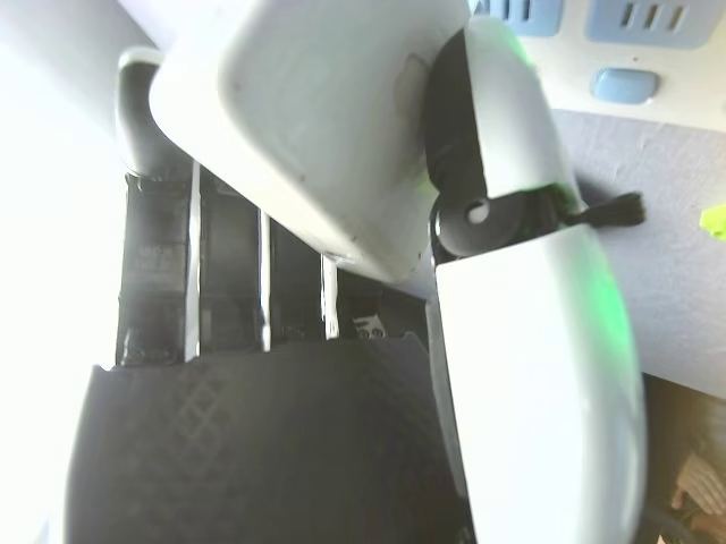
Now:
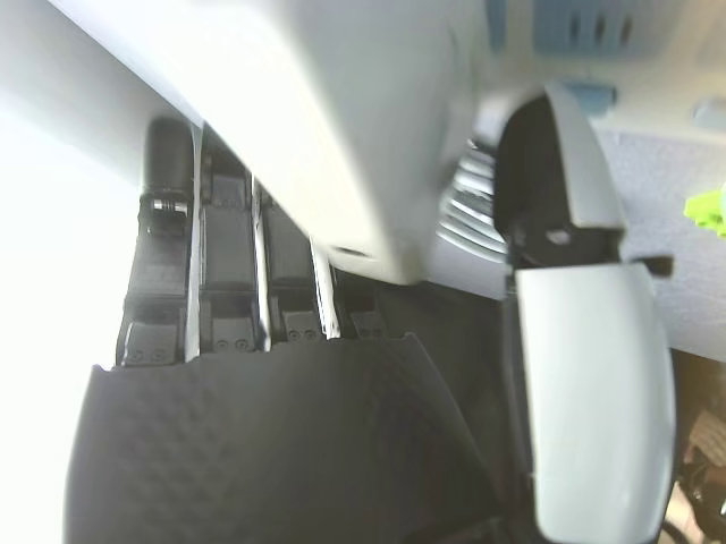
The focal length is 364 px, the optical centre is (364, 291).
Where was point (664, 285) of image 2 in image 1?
[666, 306]
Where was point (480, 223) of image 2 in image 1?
hidden
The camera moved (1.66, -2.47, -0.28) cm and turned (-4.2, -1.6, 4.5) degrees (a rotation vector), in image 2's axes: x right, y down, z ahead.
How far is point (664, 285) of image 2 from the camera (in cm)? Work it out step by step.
In image 1: (666, 306)
Lens distortion: too large to triangulate
Estimated depth: about 30.1 cm
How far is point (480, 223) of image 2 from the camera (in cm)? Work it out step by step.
In image 1: hidden, so can't triangulate
Estimated depth: about 22.9 cm
